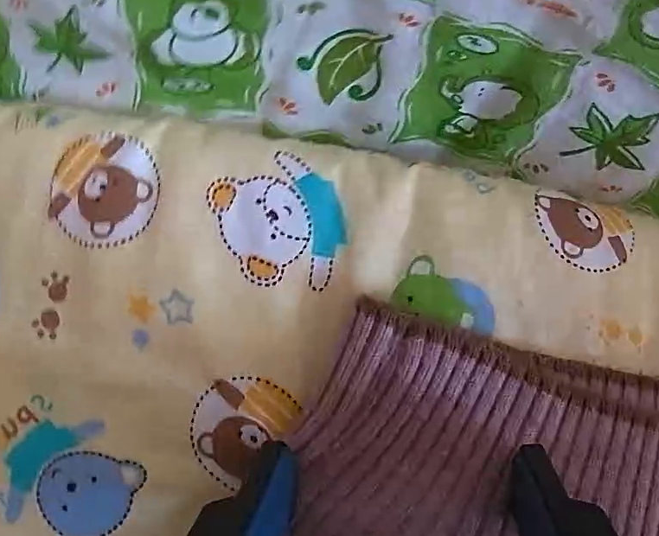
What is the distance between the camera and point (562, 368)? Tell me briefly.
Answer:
Somewhere near 12.2 cm.
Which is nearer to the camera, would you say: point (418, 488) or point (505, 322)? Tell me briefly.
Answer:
point (418, 488)
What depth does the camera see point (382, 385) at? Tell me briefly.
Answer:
Approximately 12.1 cm.
